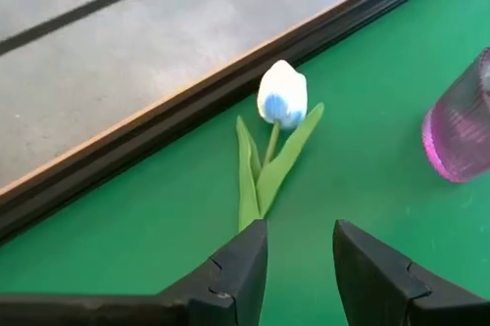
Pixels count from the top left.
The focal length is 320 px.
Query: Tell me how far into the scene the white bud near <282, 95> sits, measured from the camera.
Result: That's 8.5 in.
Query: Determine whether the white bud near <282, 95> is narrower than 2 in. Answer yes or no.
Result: yes
